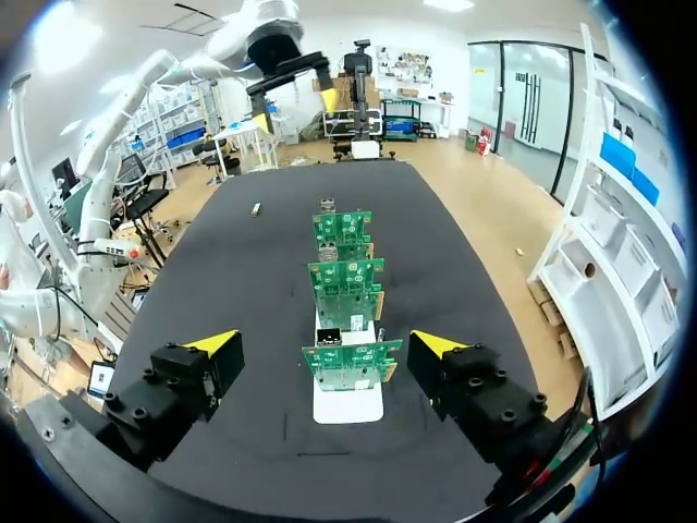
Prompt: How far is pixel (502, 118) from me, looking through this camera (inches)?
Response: 112.1 in

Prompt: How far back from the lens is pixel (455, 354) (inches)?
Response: 2.7 in

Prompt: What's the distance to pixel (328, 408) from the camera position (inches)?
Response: 8.5 in

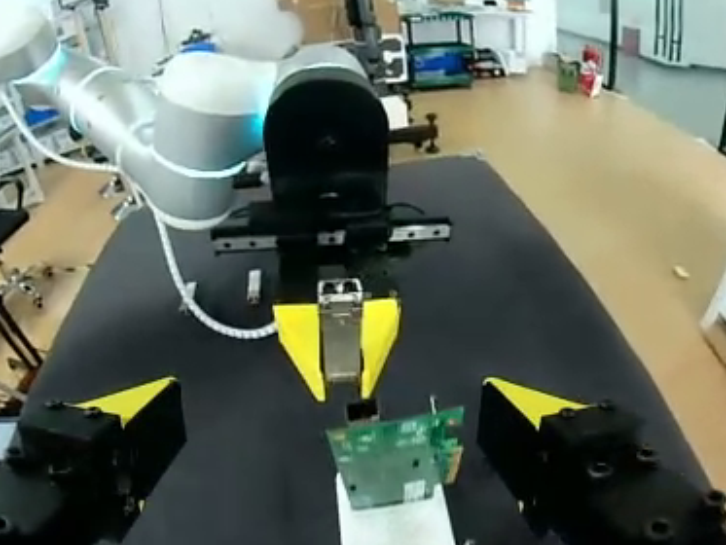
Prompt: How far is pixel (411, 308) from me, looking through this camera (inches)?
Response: 17.3 in

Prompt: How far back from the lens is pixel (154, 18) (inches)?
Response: 111.0 in

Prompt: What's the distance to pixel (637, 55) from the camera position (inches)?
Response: 115.3 in

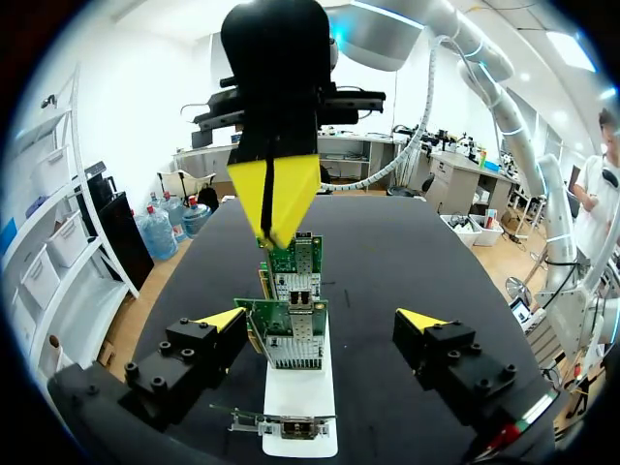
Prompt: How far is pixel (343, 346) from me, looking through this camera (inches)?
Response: 9.6 in

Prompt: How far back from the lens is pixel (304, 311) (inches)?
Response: 4.8 in

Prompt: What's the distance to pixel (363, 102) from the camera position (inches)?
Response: 4.7 in

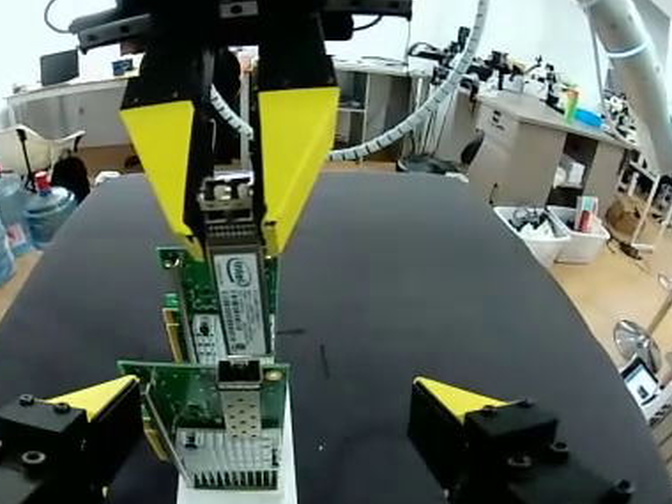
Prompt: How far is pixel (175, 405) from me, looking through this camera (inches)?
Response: 5.3 in

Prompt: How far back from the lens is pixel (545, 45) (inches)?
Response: 104.0 in

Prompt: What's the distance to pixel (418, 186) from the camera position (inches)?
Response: 25.6 in

